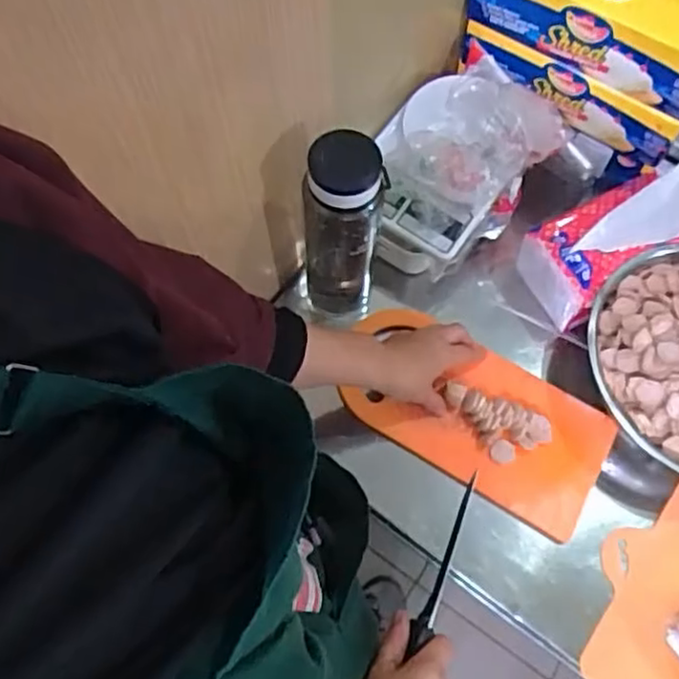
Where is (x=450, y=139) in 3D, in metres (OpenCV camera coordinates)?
(0.116, -0.210, 0.678)

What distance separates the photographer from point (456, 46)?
0.784 m

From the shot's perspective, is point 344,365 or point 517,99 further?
point 517,99

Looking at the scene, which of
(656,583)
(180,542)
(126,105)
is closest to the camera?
(180,542)

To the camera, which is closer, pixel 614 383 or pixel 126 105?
pixel 126 105

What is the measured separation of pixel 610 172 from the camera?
794mm

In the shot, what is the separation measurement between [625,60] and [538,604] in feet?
1.833

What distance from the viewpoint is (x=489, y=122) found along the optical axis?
0.660 m

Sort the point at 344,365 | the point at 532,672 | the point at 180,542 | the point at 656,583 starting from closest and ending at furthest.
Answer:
the point at 180,542
the point at 344,365
the point at 656,583
the point at 532,672

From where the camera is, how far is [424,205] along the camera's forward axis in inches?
27.47

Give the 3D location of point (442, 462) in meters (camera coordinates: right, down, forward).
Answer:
(0.110, 0.130, 0.710)

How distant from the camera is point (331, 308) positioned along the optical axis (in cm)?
75.6

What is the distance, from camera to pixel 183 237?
550mm

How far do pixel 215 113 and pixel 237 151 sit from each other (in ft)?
0.180

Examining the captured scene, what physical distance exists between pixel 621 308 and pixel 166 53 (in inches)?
20.47

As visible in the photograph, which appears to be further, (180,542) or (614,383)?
(614,383)

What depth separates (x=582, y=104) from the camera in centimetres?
73.6

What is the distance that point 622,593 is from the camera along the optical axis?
655mm

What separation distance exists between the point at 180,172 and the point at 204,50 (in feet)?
0.312

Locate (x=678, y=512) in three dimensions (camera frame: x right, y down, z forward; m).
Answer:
(0.347, 0.176, 0.673)

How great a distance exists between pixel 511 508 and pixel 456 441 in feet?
0.285

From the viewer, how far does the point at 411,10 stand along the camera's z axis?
28.32 inches

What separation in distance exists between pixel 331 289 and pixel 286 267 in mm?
64
